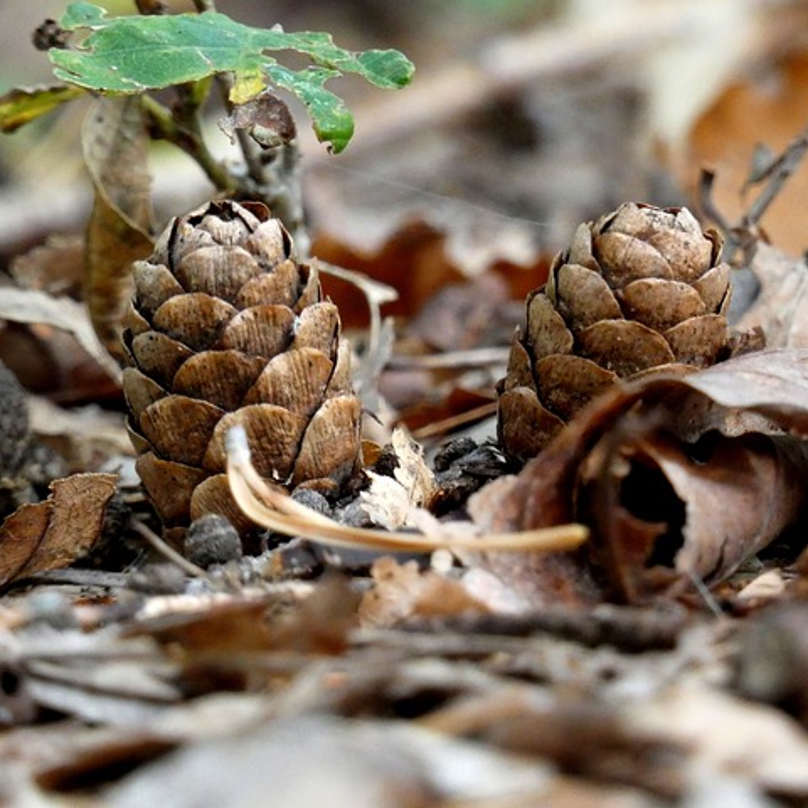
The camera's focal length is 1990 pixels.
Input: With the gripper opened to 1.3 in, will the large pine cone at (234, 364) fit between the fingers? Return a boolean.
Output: True
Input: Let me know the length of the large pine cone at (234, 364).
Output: I make the large pine cone at (234, 364) about 0.9 in.
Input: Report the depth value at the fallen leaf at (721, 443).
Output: Estimated at 5.1 in.
